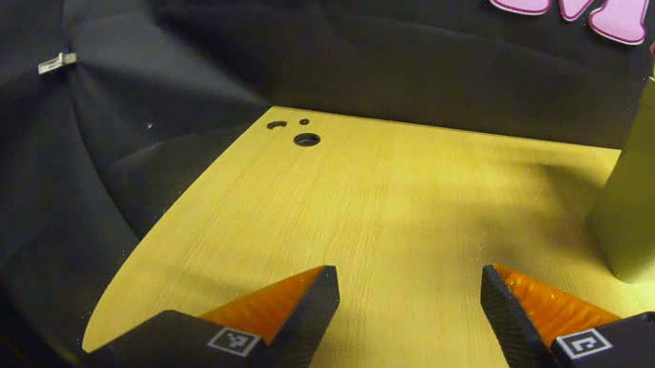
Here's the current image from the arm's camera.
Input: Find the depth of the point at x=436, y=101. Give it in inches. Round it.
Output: Seen from the camera, the point at x=436, y=101 lies at a depth of 22 in.
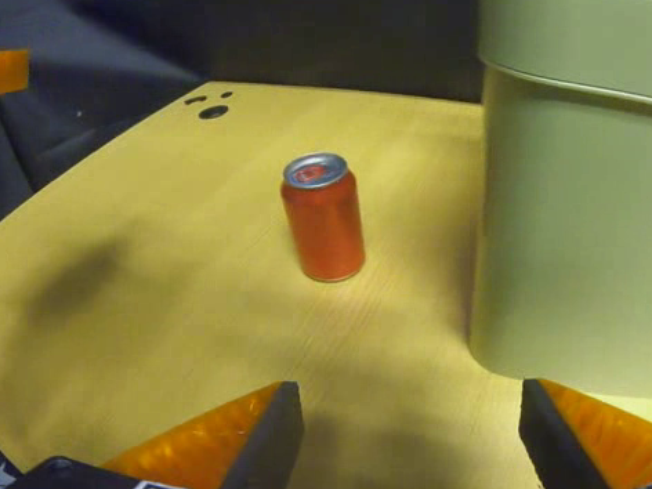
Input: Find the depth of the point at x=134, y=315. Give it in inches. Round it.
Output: Seen from the camera, the point at x=134, y=315 lies at a depth of 16 in.
